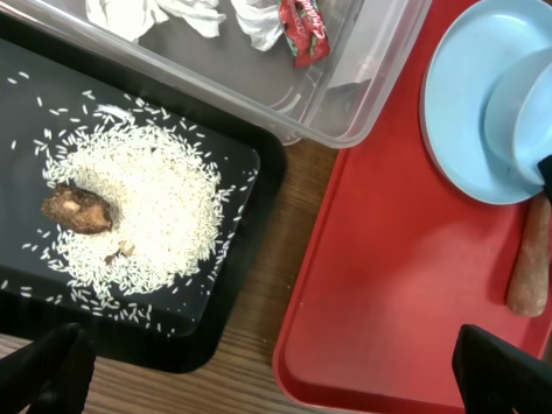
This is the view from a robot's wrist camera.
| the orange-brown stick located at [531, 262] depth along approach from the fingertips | 241 millimeters. |
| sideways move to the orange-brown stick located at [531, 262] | 255 millimeters to the right. |
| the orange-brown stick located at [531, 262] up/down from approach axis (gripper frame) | 137 millimeters down. |
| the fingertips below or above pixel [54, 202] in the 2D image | Below. |
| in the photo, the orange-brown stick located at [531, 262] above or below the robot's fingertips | Above. |
